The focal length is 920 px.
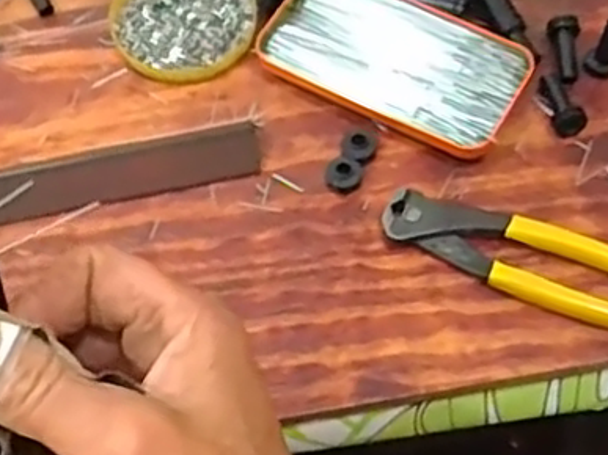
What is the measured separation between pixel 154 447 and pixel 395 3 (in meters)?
0.368

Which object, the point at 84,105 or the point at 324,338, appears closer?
the point at 324,338

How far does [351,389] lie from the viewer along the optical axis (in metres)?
0.438

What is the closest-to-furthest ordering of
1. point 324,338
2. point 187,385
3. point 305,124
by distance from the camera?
point 187,385, point 324,338, point 305,124

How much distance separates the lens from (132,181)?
0.497 m

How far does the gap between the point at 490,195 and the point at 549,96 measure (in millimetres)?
73

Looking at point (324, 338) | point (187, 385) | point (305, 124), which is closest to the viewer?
point (187, 385)

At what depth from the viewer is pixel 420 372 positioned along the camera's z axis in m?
0.441

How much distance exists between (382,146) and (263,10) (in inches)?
4.39

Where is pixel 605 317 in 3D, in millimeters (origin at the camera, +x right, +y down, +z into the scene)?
(147, 44, 442)

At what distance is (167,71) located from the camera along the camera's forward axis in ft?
1.754

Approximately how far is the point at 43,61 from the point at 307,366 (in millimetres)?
245

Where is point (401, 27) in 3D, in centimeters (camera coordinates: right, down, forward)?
(5.6, -11.5, 52.8)

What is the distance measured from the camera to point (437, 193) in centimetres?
48.5

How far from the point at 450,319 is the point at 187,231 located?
14.4 cm

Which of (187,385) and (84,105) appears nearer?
(187,385)

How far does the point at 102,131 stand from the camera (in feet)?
1.706

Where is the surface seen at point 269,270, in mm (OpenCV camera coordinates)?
(-18, 22, 471)

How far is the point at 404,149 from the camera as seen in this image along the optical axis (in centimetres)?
50.3

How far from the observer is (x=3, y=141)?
1.700 ft

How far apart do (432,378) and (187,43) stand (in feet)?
0.801

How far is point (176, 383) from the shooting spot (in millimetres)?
255
